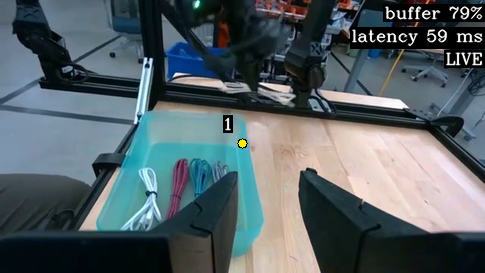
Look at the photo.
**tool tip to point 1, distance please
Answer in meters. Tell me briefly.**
Around 0.356 m to point 1.

